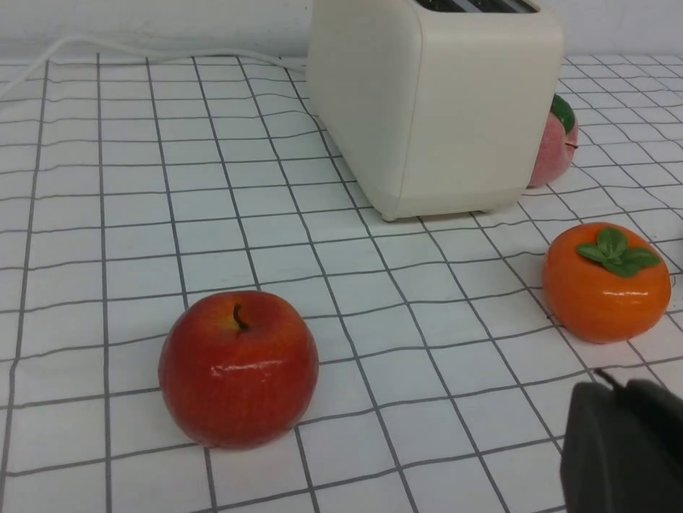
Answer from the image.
* **depth at the point at [623, 65]:** 92.2 centimetres
* **measured distance the point at [671, 368] to the point at [433, 56]:** 26.5 centimetres
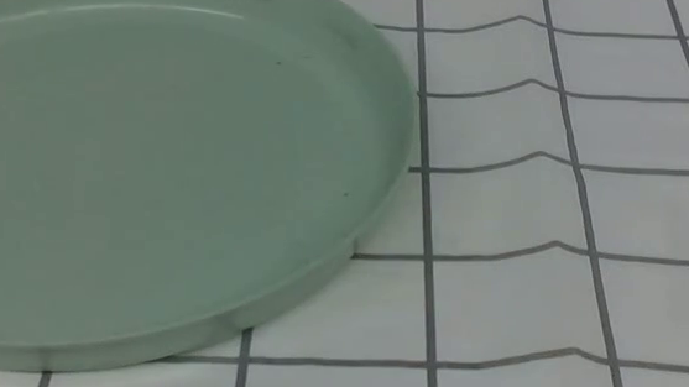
* **depth at the point at [688, 42]:** 39.8 centimetres
* **measured distance the point at [255, 171] to the point at [90, 135]:** 5.4 centimetres
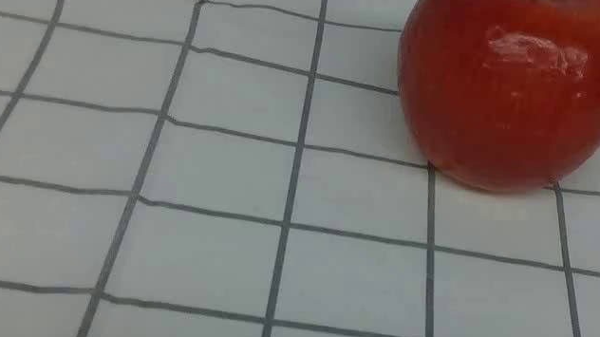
* **depth at the point at [305, 294]:** 25.7 centimetres
* **measured distance the point at [438, 113] to the point at [432, 213]:** 4.2 centimetres
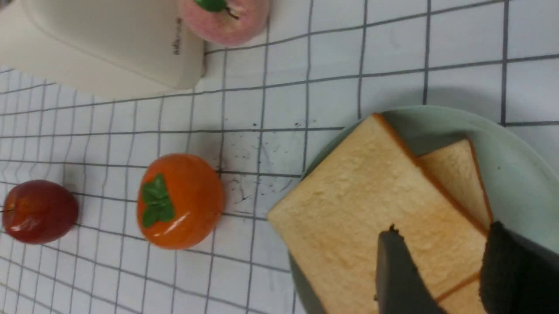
* **depth at the point at [332, 157]:** 27.2 centimetres
* **measured distance the point at [215, 145] to the point at [93, 254]:** 23.8 centimetres
